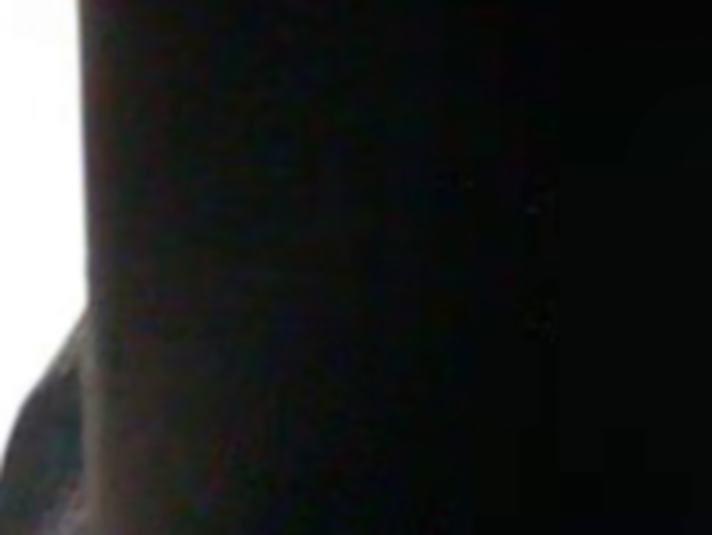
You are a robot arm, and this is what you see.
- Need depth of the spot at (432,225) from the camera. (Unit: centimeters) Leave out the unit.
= 6.6
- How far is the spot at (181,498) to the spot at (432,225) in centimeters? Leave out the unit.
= 2.3
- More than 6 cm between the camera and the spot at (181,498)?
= Yes.
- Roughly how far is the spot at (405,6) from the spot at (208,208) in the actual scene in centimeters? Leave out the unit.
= 1.7
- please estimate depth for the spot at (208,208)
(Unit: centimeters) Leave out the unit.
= 6.6
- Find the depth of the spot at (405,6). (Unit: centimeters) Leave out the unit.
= 6.1
